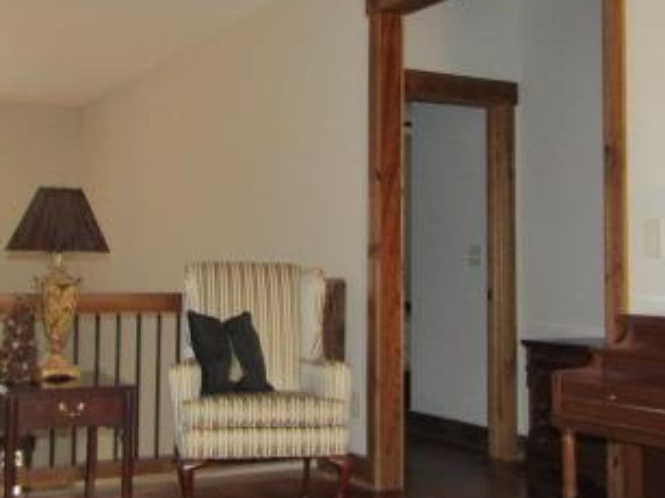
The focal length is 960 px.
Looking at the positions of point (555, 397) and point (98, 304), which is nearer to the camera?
point (555, 397)

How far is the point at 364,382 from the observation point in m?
4.67

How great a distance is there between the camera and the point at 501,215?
17.9 feet

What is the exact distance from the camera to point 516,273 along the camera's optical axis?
18.0ft

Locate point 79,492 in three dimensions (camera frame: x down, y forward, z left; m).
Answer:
(1.04, 4.16, 1.09)

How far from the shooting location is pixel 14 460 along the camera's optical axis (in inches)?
139

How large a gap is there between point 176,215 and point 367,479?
9.94ft

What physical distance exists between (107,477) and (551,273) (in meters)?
2.58

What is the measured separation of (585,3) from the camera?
203 inches

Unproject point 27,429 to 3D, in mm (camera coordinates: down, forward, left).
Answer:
(647, 3464, 1098)

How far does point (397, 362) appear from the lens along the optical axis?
455 cm

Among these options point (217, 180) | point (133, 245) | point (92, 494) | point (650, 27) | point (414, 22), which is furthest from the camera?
point (133, 245)

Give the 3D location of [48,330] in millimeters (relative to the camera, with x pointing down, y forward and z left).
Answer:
(319, 3787, 1122)

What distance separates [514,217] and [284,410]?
222 cm

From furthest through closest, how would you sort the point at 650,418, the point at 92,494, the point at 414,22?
the point at 414,22
the point at 92,494
the point at 650,418

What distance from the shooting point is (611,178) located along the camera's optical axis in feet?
10.8

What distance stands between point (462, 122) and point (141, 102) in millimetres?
2918

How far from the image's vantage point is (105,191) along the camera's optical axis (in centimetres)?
839

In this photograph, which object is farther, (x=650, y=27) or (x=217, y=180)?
(x=217, y=180)

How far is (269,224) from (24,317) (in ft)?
6.51

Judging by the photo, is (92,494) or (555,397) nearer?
(555,397)

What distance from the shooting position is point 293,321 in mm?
4321

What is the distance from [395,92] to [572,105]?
1173mm
